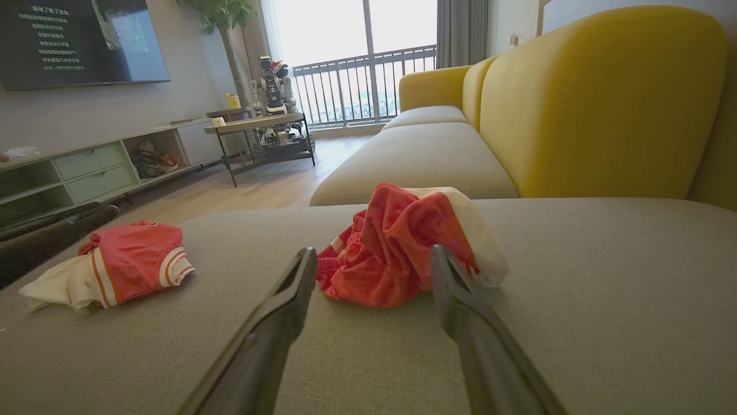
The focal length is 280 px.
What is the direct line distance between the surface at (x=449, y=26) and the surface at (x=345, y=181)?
2.94 meters.
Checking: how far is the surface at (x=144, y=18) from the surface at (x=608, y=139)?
3.08 meters.
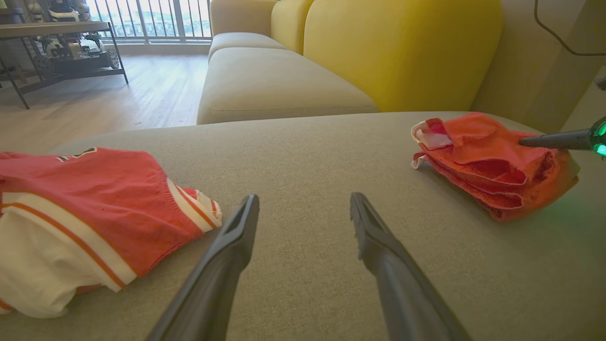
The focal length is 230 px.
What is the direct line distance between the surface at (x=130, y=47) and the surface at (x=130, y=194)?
3.52 meters.
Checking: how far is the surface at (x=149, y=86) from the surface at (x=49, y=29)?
0.63 meters.
